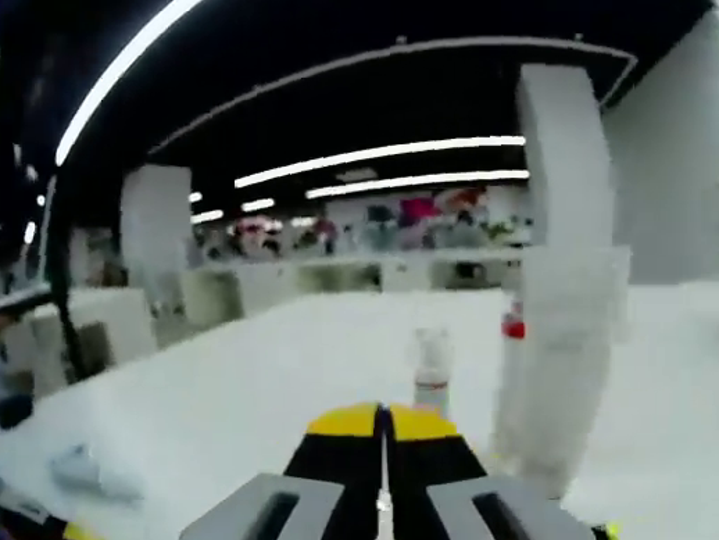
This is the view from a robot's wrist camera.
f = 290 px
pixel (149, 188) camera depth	351.1cm
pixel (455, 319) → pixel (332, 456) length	60.3cm
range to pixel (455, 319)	63.3cm
